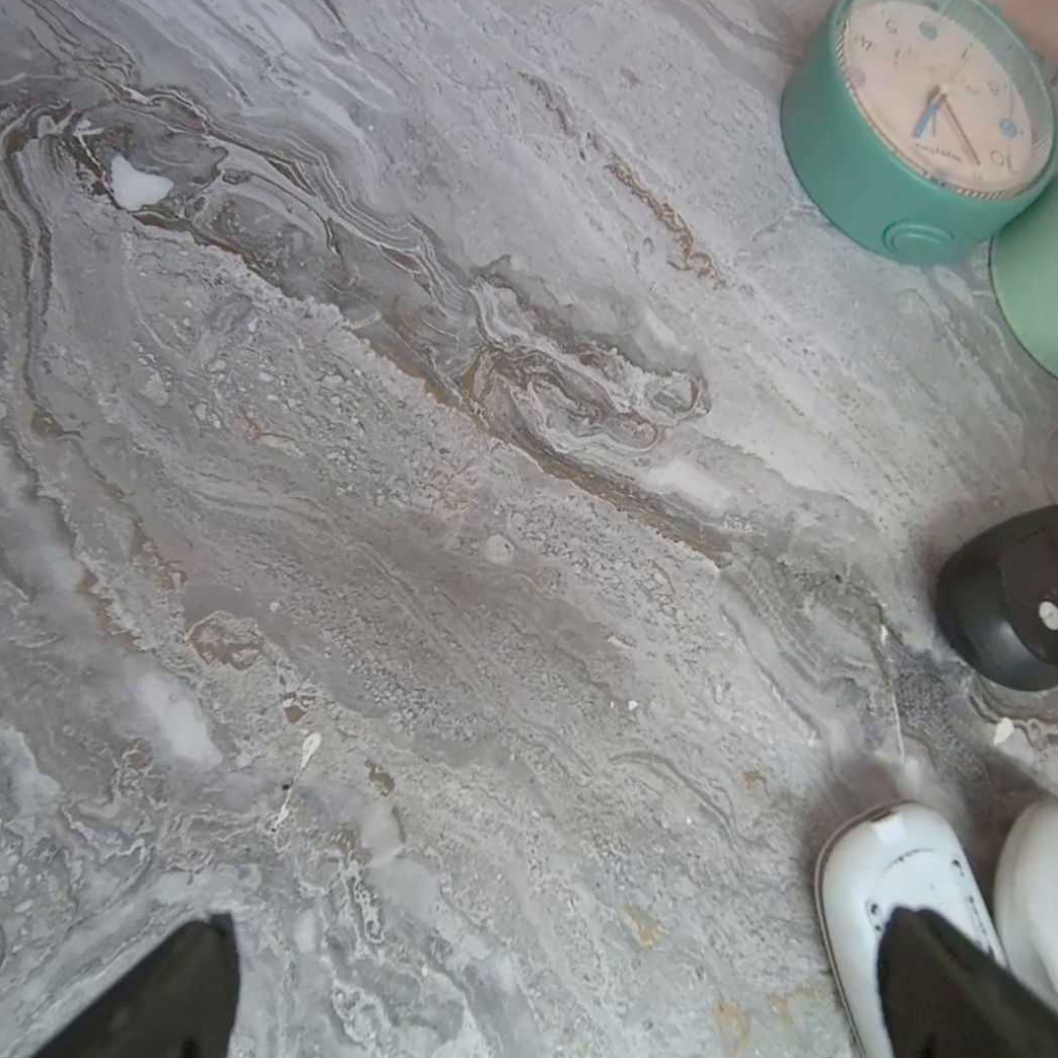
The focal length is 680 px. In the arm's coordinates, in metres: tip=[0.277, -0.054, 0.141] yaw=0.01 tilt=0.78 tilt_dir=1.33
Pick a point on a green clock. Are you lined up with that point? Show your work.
Green clock: pixel (916, 117)
Spot straight below the gripper: (459, 841)
Offset right in the image ≈ 0.185 m
Offset up in the image ≈ 0.275 m
Image right, in the arm's axes = (cos(yaw), sin(yaw)) = (cos(0.01), sin(0.01)) = (1.000, 0.010)
Image up, in the arm's axes = (-sin(yaw), cos(yaw)) = (-0.010, 1.000)
Move = offset right × image right + offset up × image up = 0.185 × (1.000, 0.010) + 0.275 × (-0.010, 1.000) = (0.182, 0.277) m
Goal = tip + move = (0.277, -0.054) + (0.182, 0.277) = (0.459, 0.223) m
Length of the move = √(0.182² + 0.277²) = 0.331 m
Lined up (within 0.02 m)? 0.331 ≥ 0.02, so no
